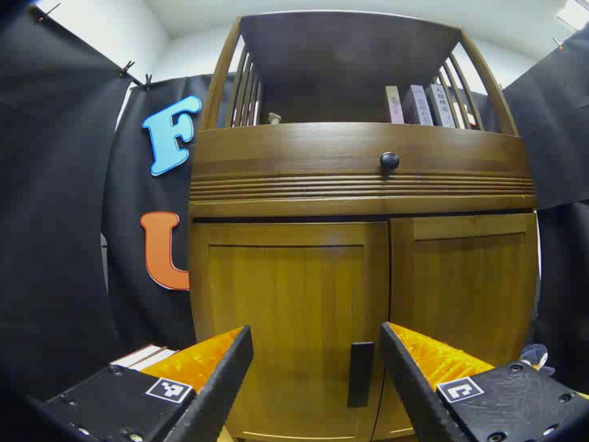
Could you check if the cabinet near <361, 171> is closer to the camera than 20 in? Yes
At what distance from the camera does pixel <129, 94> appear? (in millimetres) 806 mm
